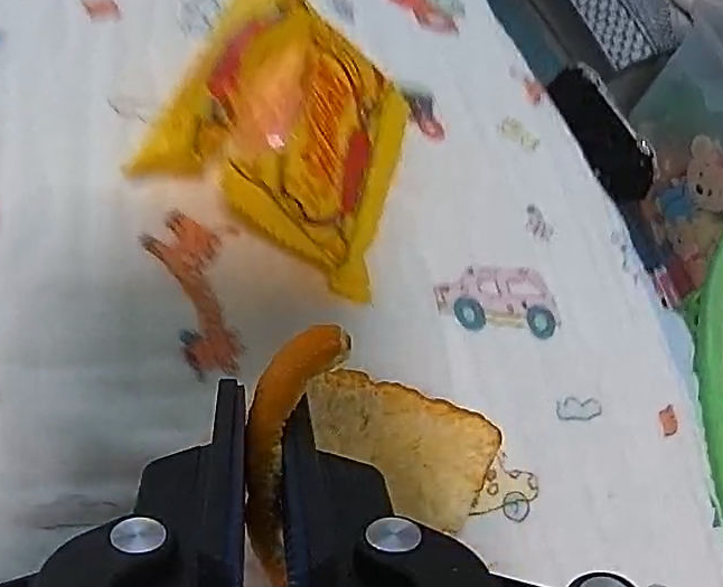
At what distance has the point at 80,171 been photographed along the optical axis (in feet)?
0.613

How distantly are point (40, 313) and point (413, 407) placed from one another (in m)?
0.096

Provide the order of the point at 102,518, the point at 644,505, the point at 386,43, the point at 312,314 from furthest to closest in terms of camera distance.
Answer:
the point at 386,43, the point at 644,505, the point at 312,314, the point at 102,518

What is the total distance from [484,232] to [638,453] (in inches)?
3.96

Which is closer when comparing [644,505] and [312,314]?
[312,314]

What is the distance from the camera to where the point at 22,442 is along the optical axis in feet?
0.478

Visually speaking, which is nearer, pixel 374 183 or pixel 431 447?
pixel 431 447

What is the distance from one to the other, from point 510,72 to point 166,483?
28.3cm

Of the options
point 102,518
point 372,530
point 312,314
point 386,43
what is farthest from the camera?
point 386,43

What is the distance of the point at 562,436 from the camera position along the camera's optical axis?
0.222 metres

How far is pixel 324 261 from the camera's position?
0.198m

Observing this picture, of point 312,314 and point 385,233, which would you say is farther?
point 385,233

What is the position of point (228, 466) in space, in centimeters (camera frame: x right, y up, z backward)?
(-1.7, -2.3, -8.8)

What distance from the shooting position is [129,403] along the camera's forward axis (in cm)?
16.3

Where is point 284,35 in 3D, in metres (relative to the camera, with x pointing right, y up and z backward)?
(-0.021, 0.076, -0.192)

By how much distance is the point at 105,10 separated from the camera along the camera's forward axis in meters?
0.223

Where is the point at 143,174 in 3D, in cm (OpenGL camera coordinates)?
(-6.5, 3.5, -19.7)

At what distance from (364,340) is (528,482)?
0.070 m

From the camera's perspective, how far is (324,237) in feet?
0.637

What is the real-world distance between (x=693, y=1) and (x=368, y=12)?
0.664 m

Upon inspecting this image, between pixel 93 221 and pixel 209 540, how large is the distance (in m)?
0.131

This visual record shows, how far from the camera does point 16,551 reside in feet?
0.438

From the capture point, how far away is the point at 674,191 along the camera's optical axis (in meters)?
0.794
